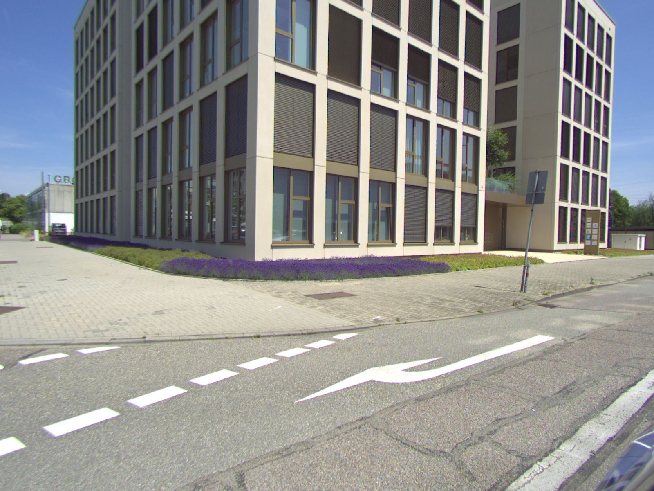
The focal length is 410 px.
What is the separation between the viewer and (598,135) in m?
40.4

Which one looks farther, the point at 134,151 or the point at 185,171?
the point at 134,151

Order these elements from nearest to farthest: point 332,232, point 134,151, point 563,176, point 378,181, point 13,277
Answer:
point 13,277 < point 332,232 < point 378,181 < point 134,151 < point 563,176

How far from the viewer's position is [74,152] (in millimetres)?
45114

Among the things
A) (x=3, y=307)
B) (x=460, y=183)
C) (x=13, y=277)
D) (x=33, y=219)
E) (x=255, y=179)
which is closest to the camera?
(x=3, y=307)

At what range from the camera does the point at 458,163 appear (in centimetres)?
2412

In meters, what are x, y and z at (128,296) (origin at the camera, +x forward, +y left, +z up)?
(9.08, 4.49, -1.11)

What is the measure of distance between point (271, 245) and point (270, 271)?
378 cm

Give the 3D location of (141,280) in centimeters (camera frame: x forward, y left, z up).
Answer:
(1146, 528, -95)

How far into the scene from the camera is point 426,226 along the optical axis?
22.5 meters

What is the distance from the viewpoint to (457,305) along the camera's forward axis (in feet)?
31.8

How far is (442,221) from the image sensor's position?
23.5 m

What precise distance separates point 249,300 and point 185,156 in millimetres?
15045

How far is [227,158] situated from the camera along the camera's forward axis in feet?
56.4

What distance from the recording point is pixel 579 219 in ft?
124

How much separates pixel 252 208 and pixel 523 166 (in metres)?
29.3

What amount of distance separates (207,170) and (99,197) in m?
22.3

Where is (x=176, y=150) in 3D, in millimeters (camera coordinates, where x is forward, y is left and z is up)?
(21391, 7982, 4855)

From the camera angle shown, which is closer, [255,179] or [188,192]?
[255,179]

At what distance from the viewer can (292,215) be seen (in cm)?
1694

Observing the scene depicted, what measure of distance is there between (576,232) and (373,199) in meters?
27.1

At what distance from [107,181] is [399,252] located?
25.7 metres

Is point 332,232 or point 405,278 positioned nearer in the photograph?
point 405,278
